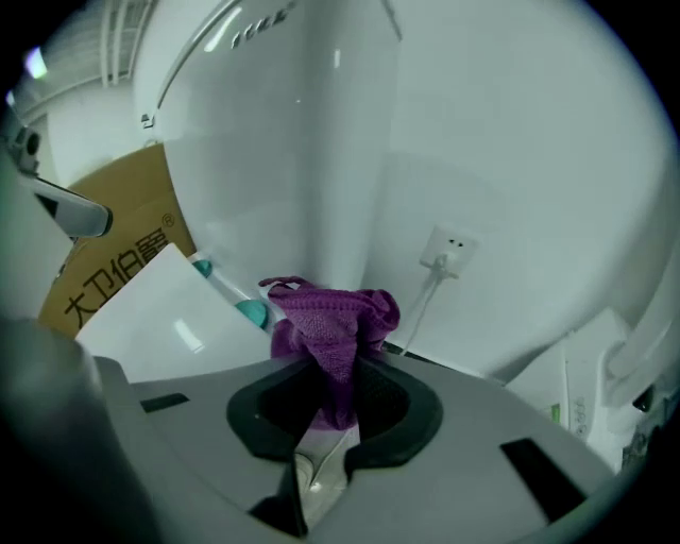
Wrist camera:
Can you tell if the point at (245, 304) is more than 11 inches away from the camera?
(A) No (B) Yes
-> A
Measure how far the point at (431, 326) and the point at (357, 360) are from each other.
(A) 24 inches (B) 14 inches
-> B
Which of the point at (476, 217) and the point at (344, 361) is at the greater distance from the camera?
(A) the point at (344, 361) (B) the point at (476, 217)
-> B
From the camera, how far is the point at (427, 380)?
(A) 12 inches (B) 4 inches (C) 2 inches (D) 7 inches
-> C
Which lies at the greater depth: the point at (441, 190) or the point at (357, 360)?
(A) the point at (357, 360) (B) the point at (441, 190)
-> B
